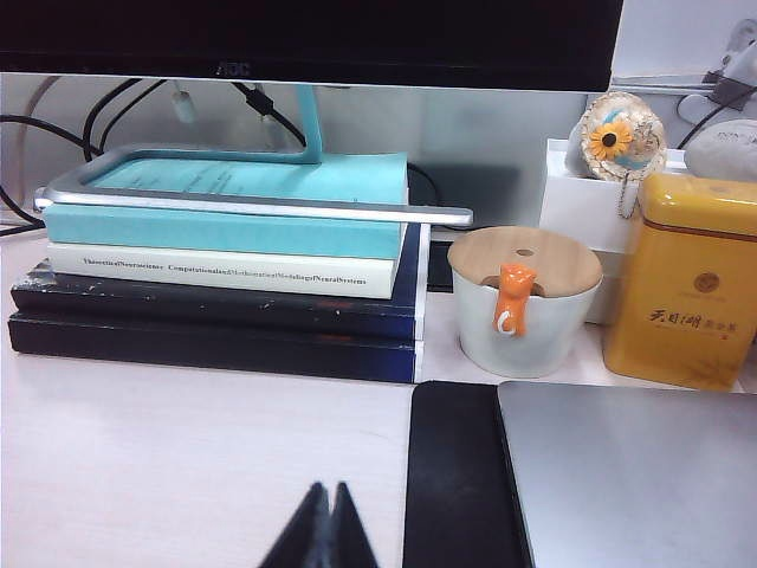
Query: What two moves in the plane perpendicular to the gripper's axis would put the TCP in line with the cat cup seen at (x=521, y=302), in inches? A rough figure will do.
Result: Right: 3 inches, then down: 4 inches
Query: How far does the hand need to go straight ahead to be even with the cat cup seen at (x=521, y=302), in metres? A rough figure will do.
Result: 0.21 metres
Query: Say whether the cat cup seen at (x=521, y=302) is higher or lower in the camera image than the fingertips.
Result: Higher
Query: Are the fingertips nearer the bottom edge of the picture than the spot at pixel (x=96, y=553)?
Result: No
